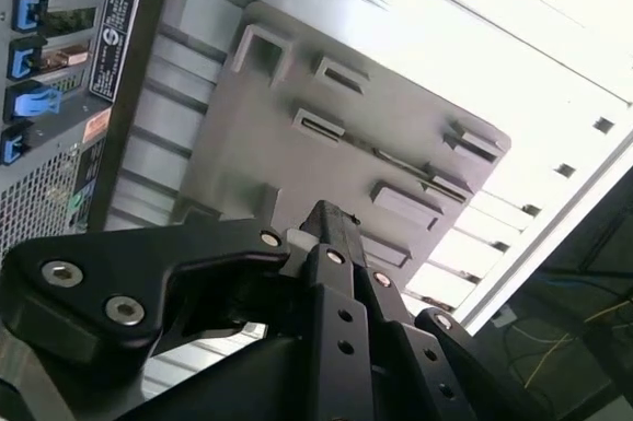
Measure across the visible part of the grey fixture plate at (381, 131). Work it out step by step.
Real size ≈ 20.6 cm
Edge pixels: (208, 107), (465, 205)
Size in pixels = sqrt((465 - 208)^2 + (205 - 107)^2) = 275 px
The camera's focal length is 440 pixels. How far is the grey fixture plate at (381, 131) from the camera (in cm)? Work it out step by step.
Distance = focal length * real size / size in pixels = 440 * 20.6 / 275 = 33.0 cm
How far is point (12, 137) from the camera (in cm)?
19.4
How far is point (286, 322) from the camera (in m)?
0.111
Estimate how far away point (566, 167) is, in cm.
34.4
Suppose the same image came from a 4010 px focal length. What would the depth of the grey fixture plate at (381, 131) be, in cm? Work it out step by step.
Distance = focal length * real size / size in pixels = 4010 * 20.6 / 275 = 300.4 cm
